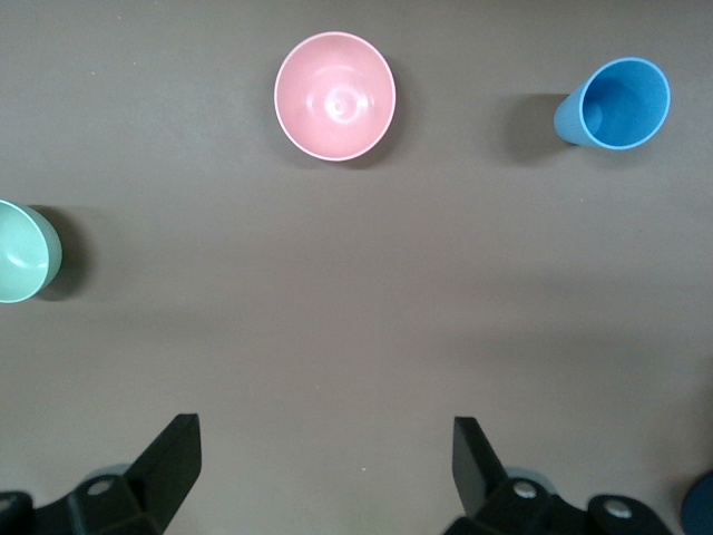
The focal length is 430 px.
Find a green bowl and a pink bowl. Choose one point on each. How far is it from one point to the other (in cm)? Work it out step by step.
Green bowl: at (30, 247), depth ≈ 59.0 cm
Pink bowl: at (335, 89), depth ≈ 51.2 cm
Offset across the image ≈ 46.5 cm
Depth offset = 59.0 - 51.2 = 7.8 cm
Straight-line distance = √(offset across the image² + depth offset²) = √(46.5² + 7.8²) = 47.1 cm
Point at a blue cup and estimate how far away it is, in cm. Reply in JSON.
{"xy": [617, 110], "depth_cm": 47.2}
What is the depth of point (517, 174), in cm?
52.6
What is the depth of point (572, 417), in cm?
58.3
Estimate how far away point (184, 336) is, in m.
0.606
